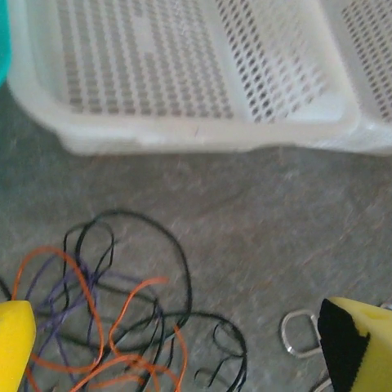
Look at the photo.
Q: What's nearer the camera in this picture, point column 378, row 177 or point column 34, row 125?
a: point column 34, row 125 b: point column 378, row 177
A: a
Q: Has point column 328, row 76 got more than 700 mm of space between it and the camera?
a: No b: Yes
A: a
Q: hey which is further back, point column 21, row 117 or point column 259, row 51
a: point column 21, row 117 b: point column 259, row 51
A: b
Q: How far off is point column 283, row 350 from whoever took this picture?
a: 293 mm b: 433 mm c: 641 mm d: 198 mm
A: a
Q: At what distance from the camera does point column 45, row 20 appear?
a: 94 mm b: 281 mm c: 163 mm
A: b
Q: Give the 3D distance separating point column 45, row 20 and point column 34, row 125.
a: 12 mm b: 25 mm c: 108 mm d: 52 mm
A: c
